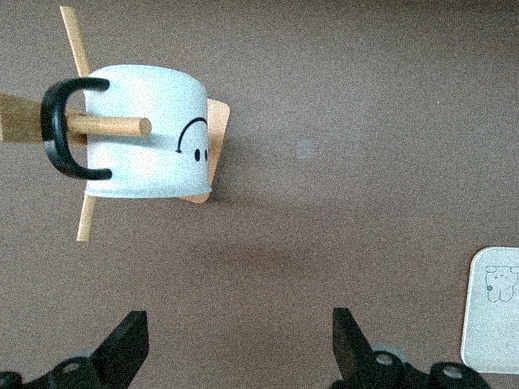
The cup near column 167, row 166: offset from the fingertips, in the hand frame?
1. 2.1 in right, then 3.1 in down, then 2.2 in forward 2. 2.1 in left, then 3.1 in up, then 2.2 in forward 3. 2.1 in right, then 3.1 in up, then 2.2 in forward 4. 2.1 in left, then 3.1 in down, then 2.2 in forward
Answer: 2.
